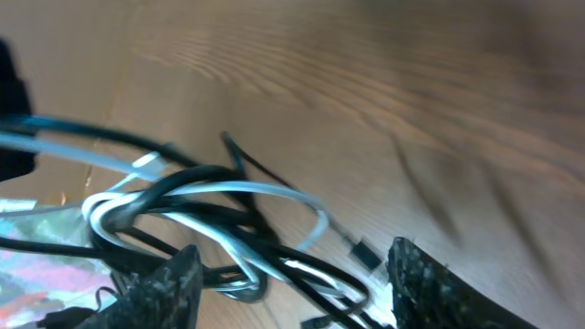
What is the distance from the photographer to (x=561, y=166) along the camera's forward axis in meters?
0.22

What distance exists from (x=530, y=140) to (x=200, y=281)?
25.3 cm

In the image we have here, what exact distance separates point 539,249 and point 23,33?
0.97m

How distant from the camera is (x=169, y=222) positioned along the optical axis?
0.55m

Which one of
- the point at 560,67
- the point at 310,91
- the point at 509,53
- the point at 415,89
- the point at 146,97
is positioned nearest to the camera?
the point at 560,67

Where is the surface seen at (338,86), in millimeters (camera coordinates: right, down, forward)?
(52, -90, 352)

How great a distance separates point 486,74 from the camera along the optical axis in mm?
256

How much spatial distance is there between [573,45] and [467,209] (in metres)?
0.14

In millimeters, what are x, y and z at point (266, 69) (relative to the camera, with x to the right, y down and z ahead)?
(-37, -135, 438)

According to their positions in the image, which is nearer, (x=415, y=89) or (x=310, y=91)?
(x=415, y=89)

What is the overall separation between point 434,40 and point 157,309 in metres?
0.31

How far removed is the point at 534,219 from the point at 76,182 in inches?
39.87

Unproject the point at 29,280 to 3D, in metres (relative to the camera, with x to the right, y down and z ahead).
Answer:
(-0.756, 0.332, 0.873)

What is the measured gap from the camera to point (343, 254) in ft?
1.04

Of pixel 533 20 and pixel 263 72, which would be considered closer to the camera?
pixel 533 20

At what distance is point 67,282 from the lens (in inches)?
37.36

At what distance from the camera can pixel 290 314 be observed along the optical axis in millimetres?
347

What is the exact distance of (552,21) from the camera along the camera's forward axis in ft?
0.76

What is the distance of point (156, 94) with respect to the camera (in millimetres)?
660

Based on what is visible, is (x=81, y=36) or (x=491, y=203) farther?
(x=81, y=36)

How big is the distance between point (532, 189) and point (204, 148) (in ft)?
1.41

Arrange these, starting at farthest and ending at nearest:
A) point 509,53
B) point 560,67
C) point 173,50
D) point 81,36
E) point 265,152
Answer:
point 81,36
point 173,50
point 265,152
point 509,53
point 560,67

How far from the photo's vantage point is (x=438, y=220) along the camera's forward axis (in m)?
0.26
